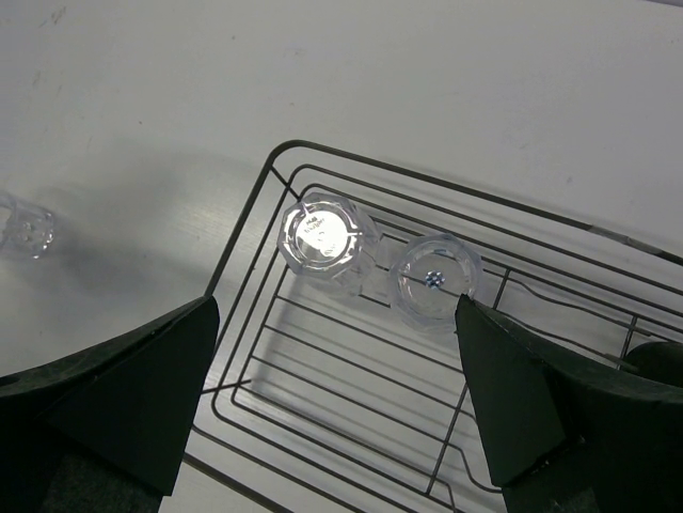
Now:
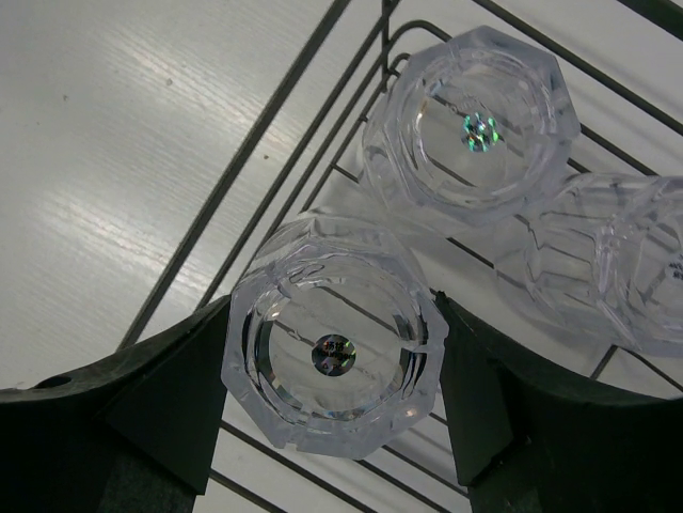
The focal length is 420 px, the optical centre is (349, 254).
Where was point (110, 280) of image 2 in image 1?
hidden
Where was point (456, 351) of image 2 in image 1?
on the gripper
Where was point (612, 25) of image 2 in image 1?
[439, 153]
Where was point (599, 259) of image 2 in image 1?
[392, 284]
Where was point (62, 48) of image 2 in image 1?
[143, 233]
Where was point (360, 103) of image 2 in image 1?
hidden
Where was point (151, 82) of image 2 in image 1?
[188, 241]
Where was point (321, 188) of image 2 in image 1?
[287, 280]
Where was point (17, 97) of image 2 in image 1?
[121, 263]
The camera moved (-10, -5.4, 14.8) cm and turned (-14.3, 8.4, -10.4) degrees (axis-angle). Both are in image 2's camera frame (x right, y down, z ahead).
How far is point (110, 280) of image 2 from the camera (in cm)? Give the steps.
Same point in image 1: hidden, so can't triangulate
Estimated depth ≈ 25.6 cm
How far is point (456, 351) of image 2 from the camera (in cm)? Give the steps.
Same point in image 1: it moves with the camera, so can't triangulate
Estimated depth ≈ 11.7 cm
